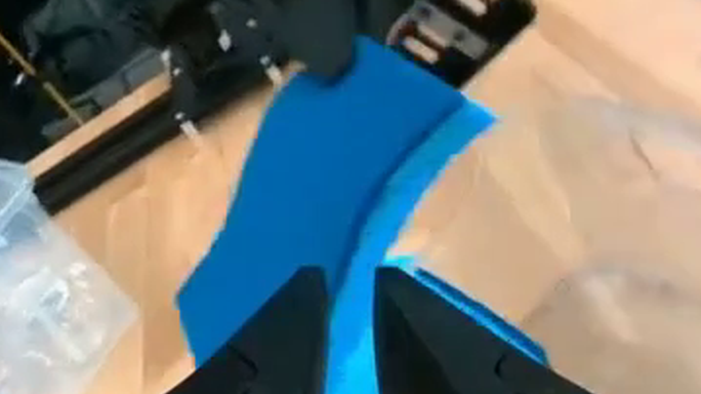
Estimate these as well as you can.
If you measured from the camera, would the point at [77, 77] or the point at [184, 272] be closer?
the point at [184, 272]
How far is the point at [614, 153] from where the picture was taken in centimetres?
around 39.5 cm
How far away does the point at [575, 344] sit from the point where this was shot in centimetres?
around 32.6 cm
From where the camera stands, is the point at [645, 225] or the point at [325, 28] closer?
the point at [325, 28]
Could you estimate how far the point at [395, 102] is from the camera in centimetres?
around 15.5 cm
